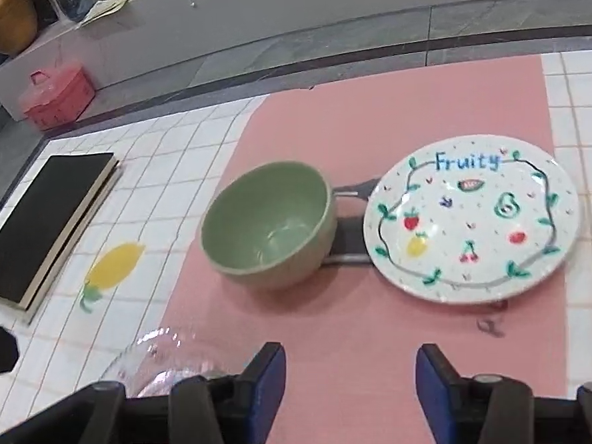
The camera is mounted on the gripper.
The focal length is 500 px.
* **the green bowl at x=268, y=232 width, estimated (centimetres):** 9
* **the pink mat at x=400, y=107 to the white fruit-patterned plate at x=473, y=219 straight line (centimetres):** 16
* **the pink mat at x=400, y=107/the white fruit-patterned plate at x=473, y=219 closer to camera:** white fruit-patterned plate
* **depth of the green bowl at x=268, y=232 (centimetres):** 37
